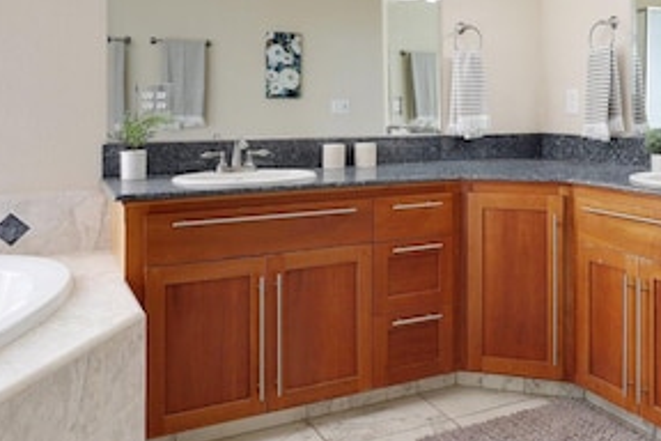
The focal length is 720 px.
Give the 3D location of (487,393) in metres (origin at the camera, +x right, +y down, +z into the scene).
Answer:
(0.62, 0.66, 2.86)

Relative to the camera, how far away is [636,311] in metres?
2.35

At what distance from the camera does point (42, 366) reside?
160cm

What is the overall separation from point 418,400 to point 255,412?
25.1 inches

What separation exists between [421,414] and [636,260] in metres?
0.96

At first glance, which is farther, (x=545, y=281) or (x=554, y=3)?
(x=554, y=3)

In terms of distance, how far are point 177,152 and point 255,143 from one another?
1.00 feet

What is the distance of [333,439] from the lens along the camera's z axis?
2560mm

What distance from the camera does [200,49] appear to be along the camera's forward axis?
2.85 meters

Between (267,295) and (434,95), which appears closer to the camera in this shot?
(267,295)

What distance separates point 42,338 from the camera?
178 cm

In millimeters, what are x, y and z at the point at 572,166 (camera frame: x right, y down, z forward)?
(1067, -234, 3049)

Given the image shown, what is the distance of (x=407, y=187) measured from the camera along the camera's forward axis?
2671 millimetres

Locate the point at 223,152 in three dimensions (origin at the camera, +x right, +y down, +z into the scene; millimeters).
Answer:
(-407, -276, 2902)

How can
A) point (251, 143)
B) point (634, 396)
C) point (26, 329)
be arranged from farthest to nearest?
point (251, 143)
point (634, 396)
point (26, 329)

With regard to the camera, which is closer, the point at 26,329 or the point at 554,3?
the point at 26,329

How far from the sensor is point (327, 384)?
2.66m

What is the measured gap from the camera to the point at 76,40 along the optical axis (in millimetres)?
2671

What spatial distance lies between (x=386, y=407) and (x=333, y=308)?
1.49 feet

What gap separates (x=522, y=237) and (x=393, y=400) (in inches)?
31.0

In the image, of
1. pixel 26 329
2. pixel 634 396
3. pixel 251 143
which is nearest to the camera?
pixel 26 329

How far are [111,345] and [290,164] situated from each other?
132 cm

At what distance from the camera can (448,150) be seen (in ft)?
10.8
